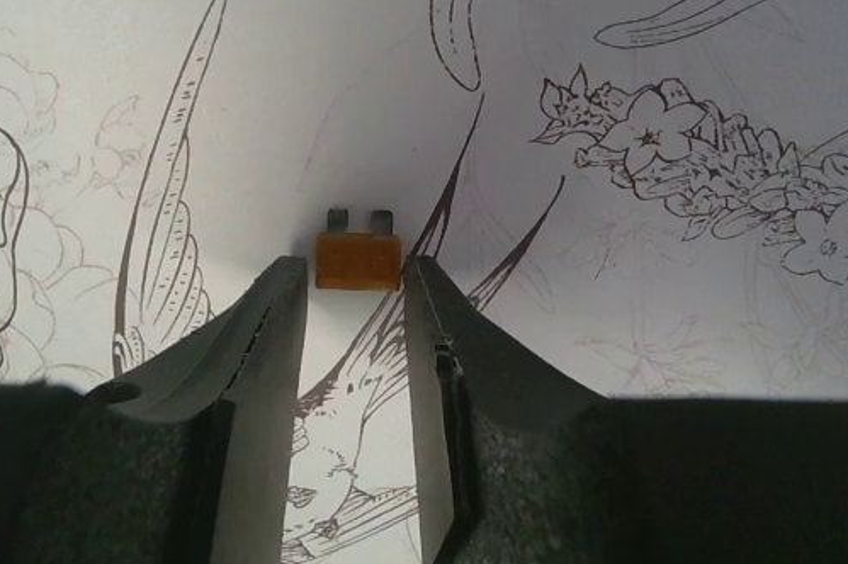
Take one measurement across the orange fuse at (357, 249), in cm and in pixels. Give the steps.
Physical size ≈ 1.9 cm
Edge pixels: (316, 249), (401, 249)
Size in pixels = 401 − 316 = 85 px
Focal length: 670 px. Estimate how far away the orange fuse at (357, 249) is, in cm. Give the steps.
Depth = focal length × physical size ÷ size in pixels = 670 × 1.9 ÷ 85 = 15.0 cm
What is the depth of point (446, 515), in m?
0.074
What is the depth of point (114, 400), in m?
0.069
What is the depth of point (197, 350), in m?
0.090
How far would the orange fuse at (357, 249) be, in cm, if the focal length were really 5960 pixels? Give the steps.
Depth = focal length × physical size ÷ size in pixels = 5960 × 1.9 ÷ 85 = 133.2 cm
